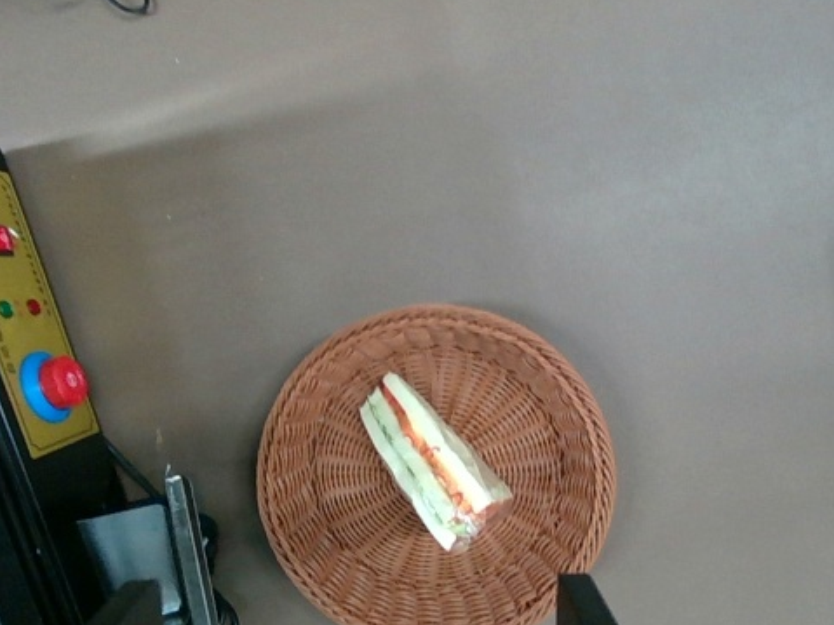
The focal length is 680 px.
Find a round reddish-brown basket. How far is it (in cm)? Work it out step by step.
Position in the image: (321, 528)
Edge pixels: (256, 477), (615, 477)
Size in pixels = 615 − 256 = 359 px
Physical size ≈ 29.3 cm
Distance = focal length × physical size ÷ size in pixels = 680 × 29.3 ÷ 359 = 55.5 cm
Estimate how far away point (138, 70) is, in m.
0.57
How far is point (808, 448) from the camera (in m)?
0.60
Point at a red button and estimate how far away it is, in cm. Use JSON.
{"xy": [65, 383], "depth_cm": 52.8}
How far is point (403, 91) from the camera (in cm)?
56.7
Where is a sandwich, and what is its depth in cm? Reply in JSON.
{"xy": [429, 458], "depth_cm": 50.5}
